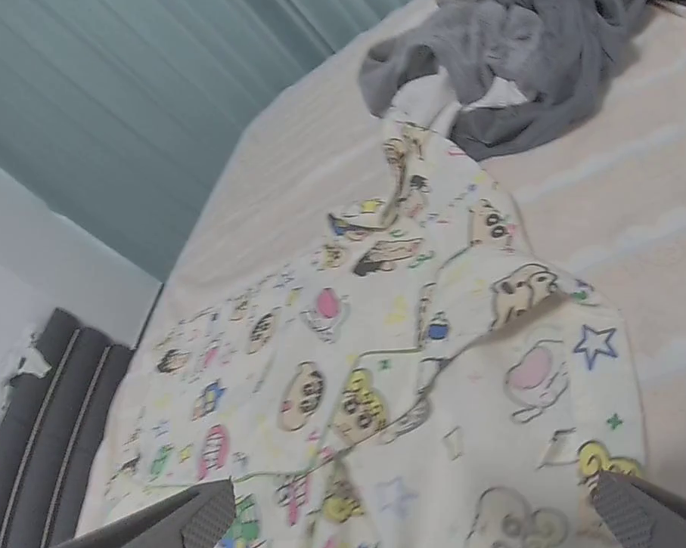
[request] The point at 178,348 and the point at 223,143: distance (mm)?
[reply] 1378
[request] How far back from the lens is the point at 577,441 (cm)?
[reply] 14.7
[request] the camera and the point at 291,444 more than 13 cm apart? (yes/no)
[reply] yes
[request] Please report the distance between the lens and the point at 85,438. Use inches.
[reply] 64.7
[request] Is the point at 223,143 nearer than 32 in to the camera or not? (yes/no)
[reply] no
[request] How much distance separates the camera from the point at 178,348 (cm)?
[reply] 54.5
